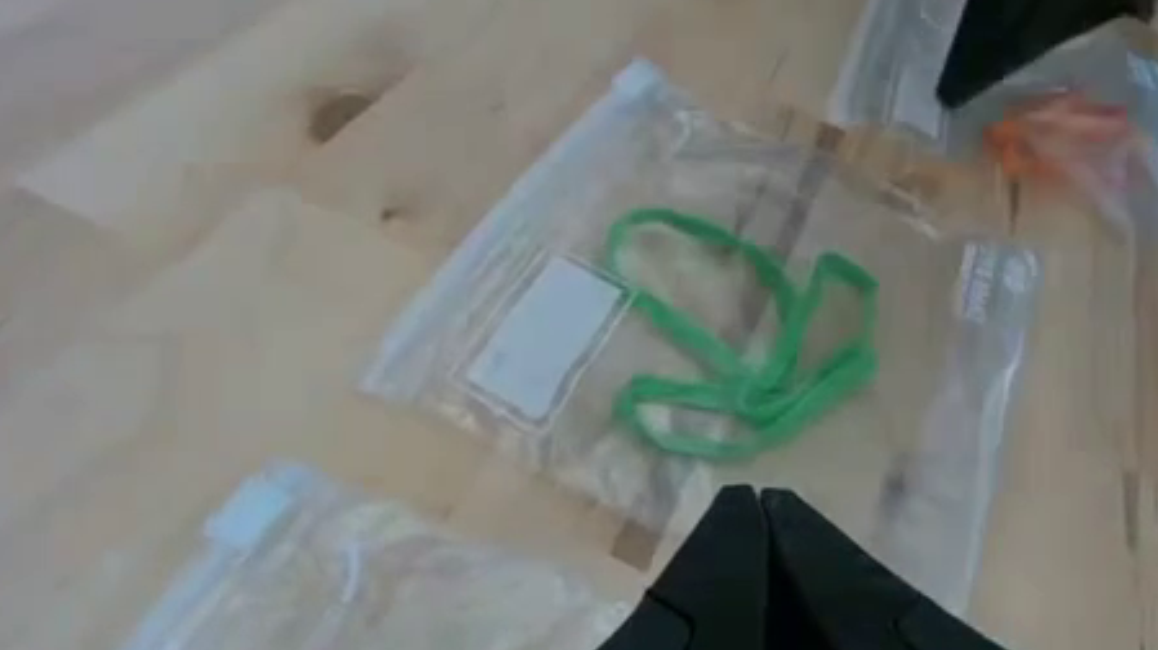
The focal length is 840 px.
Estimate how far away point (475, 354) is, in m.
0.202
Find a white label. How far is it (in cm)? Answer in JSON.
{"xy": [550, 331], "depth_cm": 21.3}
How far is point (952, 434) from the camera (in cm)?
23.3
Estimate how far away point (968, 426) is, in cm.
23.6
